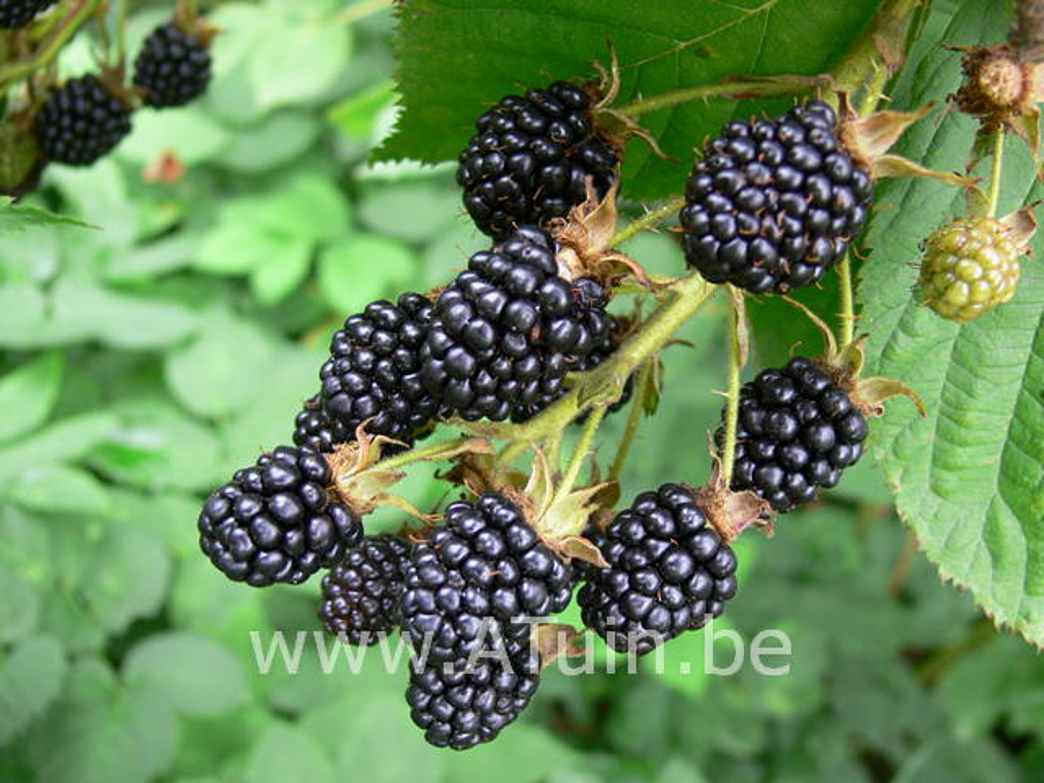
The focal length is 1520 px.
Input: the camera and the blackberry near (774, 201) less than 12 centimetres apart? Answer yes or no.
Output: no
Input: How far from the brambles stem near (721, 92) is the blackberry near (774, 201)?
Output: 3.4 centimetres
Input: Give me the range from the camera to the green stem near (610, 367).
Output: 18.8 centimetres
Input: How far into the scene is the hairy stem near (733, 393), counting from the camera?
Output: 18.3 centimetres
Input: What's the depth to the brambles stem near (721, 92)?
Output: 19.2 centimetres
Input: which one closer to camera, pixel (844, 229) or pixel (705, 69)?
Output: pixel (844, 229)
Input: Can you measure pixel (844, 229) to the green stem near (610, 367)?
Output: 3.6 centimetres
Input: Taking depth into account, what's the distance between the hairy stem near (733, 393) and pixel (508, 44)?
Output: 6.1 centimetres
